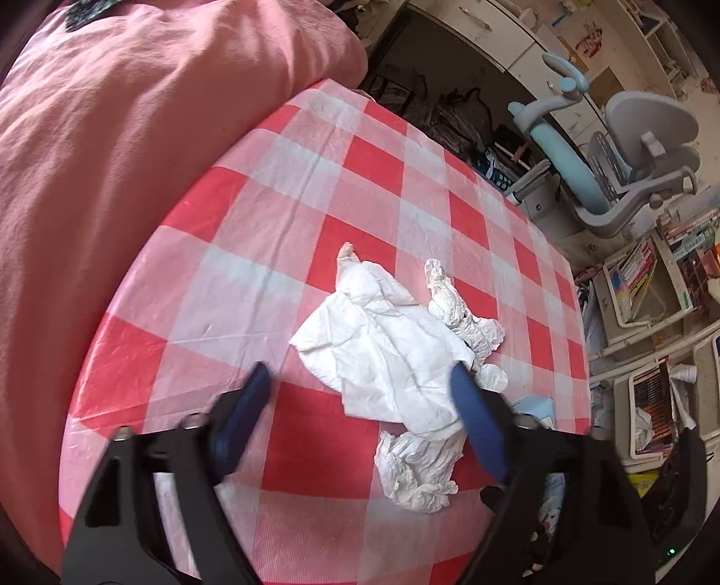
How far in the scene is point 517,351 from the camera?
0.731 ft

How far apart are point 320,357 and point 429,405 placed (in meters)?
0.055

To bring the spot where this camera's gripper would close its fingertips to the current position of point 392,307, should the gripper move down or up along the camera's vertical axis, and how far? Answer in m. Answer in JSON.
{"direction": "up", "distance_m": 0.028}

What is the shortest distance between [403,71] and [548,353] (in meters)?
1.437

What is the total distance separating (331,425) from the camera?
125 millimetres

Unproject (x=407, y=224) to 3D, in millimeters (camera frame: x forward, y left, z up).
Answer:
(214, -38, 54)

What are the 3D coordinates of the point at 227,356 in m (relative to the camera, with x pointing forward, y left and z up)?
(0.115, 0.060, -0.029)

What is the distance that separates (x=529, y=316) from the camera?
25.7 centimetres

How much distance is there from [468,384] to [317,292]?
0.092 metres

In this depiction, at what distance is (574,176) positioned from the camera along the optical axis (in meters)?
0.473

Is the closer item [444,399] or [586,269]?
[444,399]

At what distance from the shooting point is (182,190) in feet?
0.439

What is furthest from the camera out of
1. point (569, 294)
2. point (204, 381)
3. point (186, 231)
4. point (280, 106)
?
point (569, 294)

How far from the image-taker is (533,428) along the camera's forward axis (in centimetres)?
6.6

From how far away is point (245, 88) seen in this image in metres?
0.168

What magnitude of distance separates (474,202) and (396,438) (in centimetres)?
26.9

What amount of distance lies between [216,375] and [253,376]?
1.00 inches

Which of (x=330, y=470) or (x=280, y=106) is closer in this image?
(x=330, y=470)

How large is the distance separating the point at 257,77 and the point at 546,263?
0.426 m

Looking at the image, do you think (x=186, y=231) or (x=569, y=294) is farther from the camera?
(x=569, y=294)

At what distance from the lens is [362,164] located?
0.219 metres

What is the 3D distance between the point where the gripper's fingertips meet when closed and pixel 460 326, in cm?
8.5

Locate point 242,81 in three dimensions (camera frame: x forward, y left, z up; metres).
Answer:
(0.163, 0.095, 0.173)

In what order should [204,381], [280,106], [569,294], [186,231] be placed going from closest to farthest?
[204,381] < [186,231] < [280,106] < [569,294]

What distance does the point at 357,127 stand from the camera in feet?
0.786

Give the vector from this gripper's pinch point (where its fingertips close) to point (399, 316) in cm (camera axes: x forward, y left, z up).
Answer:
(0.1, -2.0, 2.4)

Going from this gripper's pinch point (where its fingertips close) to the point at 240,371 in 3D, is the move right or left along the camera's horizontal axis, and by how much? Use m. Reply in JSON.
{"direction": "left", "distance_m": 0.054}
